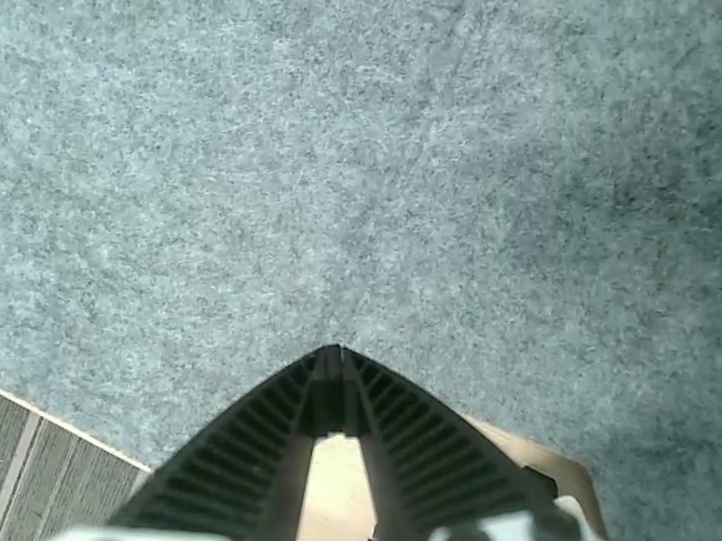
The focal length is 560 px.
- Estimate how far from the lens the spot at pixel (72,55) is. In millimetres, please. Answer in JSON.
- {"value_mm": 241}
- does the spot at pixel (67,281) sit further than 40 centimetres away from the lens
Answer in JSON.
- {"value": false}
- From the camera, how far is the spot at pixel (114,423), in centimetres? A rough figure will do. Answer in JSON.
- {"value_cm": 27}
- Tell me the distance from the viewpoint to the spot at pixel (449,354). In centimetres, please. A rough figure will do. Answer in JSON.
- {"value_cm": 23}
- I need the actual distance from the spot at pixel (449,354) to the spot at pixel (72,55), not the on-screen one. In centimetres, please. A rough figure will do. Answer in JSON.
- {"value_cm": 20}
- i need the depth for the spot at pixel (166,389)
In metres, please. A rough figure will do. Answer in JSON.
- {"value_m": 0.26}
